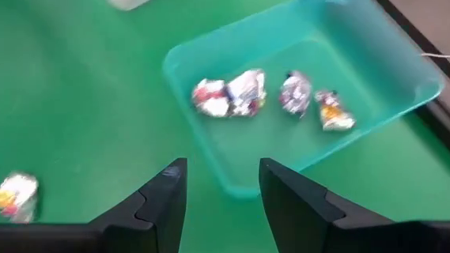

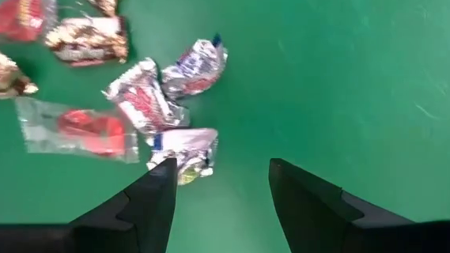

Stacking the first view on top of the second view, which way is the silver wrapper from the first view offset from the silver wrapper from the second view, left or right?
right
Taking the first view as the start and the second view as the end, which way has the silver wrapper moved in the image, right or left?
left
